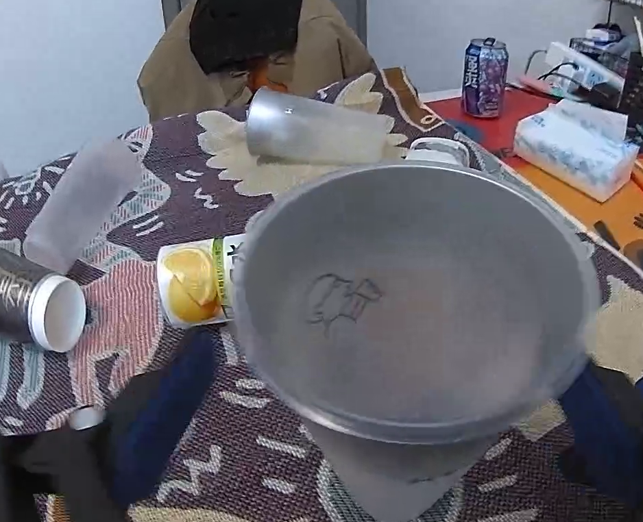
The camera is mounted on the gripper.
Would you say the frosted cup near column 412, row 309 or the spot at pixel column 380, row 79 is farther from the camera?
Answer:
The spot at pixel column 380, row 79.
how far the frosted cup near column 412, row 309 from the patterned woven cloth near column 254, row 460
Answer:
Approximately 17.6 centimeters.
What is the depth value of the spot at pixel column 38, row 106?
Answer:
Approximately 138.8 centimeters.
depth of the patterned woven cloth near column 254, row 460
Answer:
Approximately 24.0 centimeters.
Which of the spot at pixel column 57, row 233 and the spot at pixel column 43, row 127 is the camera farther from?
Answer:
The spot at pixel column 43, row 127.
When you look at this picture and think about how far things are from the camera, which would you say is nearer, the spot at pixel column 550, row 520 or the spot at pixel column 20, row 233?
Answer:
The spot at pixel column 550, row 520.
What is the distance between the camera and the spot at pixel column 78, row 225?
Answer:
Approximately 39.0 centimeters.
